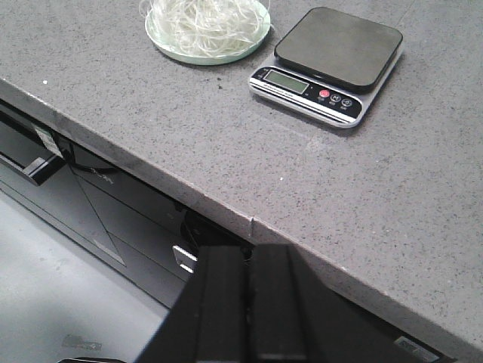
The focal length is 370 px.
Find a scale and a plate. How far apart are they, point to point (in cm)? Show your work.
Scale: at (327, 69), depth ≈ 46.0 cm
Plate: at (160, 41), depth ≈ 52.2 cm
Gap in the image plane ≈ 22.7 cm
Depth gap = 52.2 - 46.0 = 6.2 cm
Straight-line distance = sqrt(gap in the image plane^2 + depth gap^2) = sqrt(22.7^2 + 6.2^2) = 23.5 cm
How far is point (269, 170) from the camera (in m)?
0.41
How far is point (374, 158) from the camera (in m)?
0.42
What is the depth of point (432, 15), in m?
0.61
